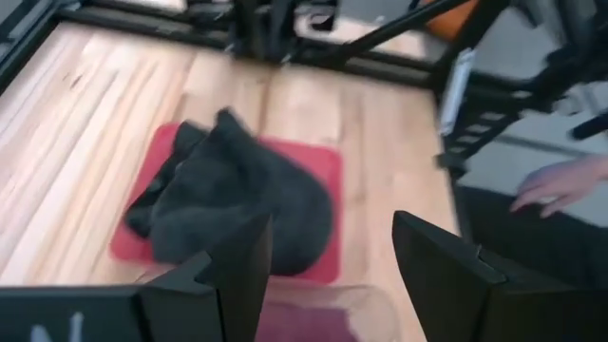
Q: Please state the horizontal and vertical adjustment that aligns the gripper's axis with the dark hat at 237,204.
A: left 3.4 inches and down 3.7 inches
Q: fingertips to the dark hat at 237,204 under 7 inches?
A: no
